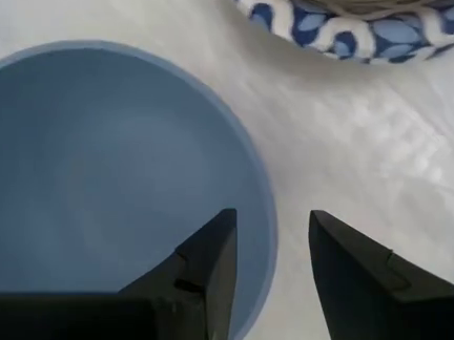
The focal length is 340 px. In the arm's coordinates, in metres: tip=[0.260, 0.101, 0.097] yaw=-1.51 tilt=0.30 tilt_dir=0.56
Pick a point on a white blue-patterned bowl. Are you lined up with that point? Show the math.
White blue-patterned bowl: pixel (399, 28)
Where the gripper would land: (279, 188)
Offset right in the image ≈ 0.043 m
Offset up in the image ≈ 0.068 m
Image right, in the arm's axes = (cos(yaw), sin(yaw)) = (cos(-1.51), sin(-1.51)) = (0.061, -0.998)
Image up, in the arm's axes = (-sin(yaw), cos(yaw)) = (0.998, 0.061)
Move = offset right * image right + offset up * image up = 0.043 * (0.061, -0.998) + 0.068 * (0.998, 0.061) = (0.070, -0.039) m
New position = tip + move = (0.260, 0.101) + (0.070, -0.039) = (0.330, 0.062) m
Distance to move = sqrt(0.070^2 + (-0.039)^2) = 0.080 m
Lined up (within 0.02 m)? 0.080 >= 0.02, so no
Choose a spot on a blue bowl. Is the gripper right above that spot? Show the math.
Blue bowl: pixel (89, 155)
Where the gripper would land: (279, 188)
Offset right in the image ≈ -0.103 m
Offset up in the image ≈ 0.018 m
Image right, in the arm's axes = (cos(yaw), sin(yaw)) = (cos(-1.51), sin(-1.51)) = (0.061, -0.998)
Image up, in the arm's axes = (-sin(yaw), cos(yaw)) = (0.998, 0.061)
Move = offset right * image right + offset up * image up = -0.103 * (0.061, -0.998) + 0.018 * (0.998, 0.061) = (0.012, 0.104) m
New position = tip + move = (0.260, 0.101) + (0.012, 0.104) = (0.272, 0.205) m
Distance to move = sqrt(0.012^2 + 0.104^2) = 0.105 m
Lined up (within 0.02 m)? 0.105 >= 0.02, so no
